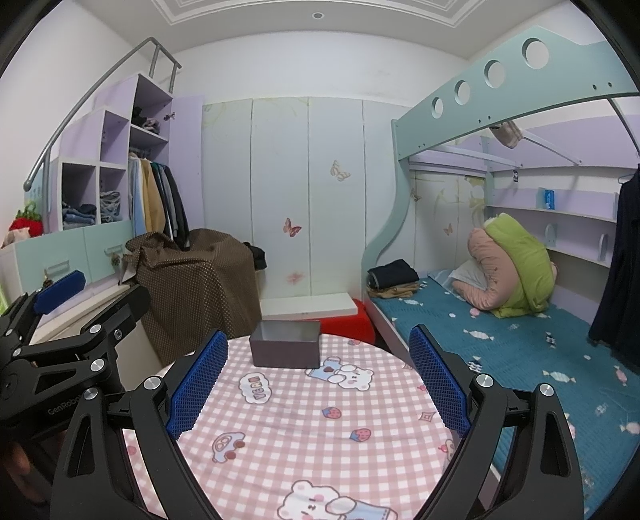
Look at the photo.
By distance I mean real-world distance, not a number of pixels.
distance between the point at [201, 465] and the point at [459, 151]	180.6 centimeters
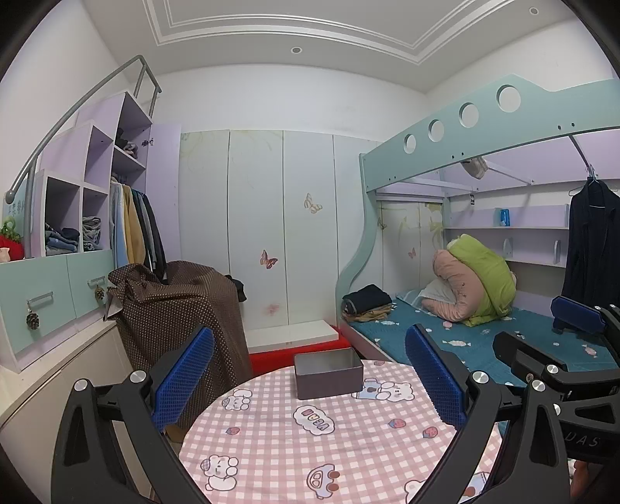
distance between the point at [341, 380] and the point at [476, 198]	206.1 centimeters
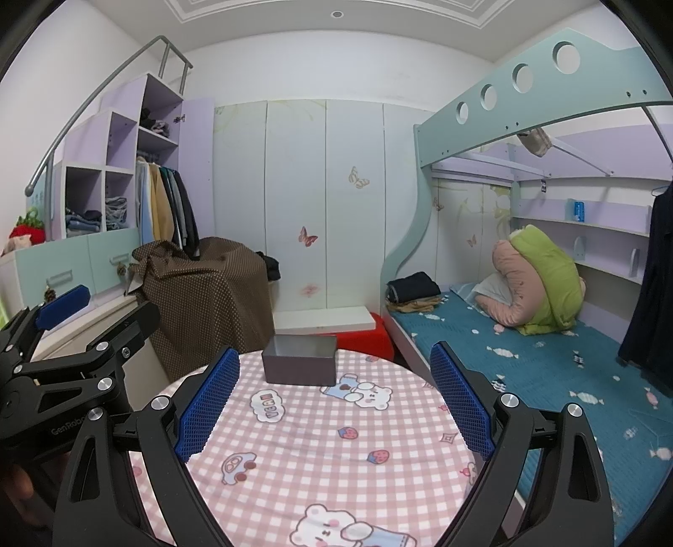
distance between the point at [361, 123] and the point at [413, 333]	140.7 centimeters
